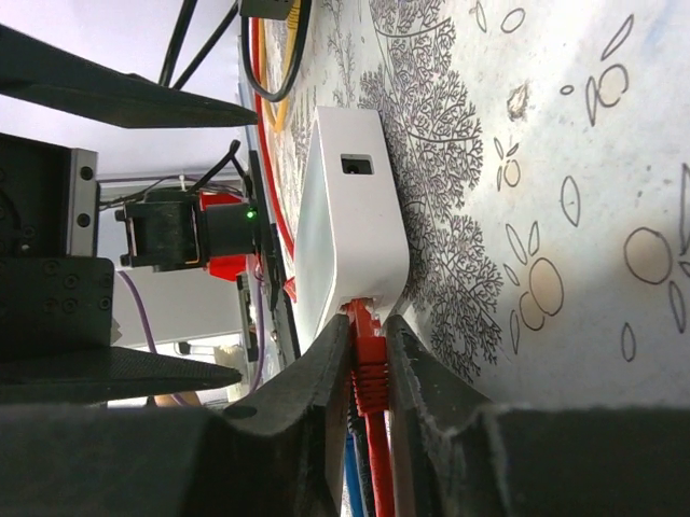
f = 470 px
> the depth at the point at (280, 159) in inches? Digits only.
15.8
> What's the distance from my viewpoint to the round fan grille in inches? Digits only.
Not in the image
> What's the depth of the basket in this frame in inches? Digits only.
Not in view
> The point at (487, 36) is how far from the camera in inches? Digits only.
3.9
> Is a red plug in the frame? Return a boolean.
True
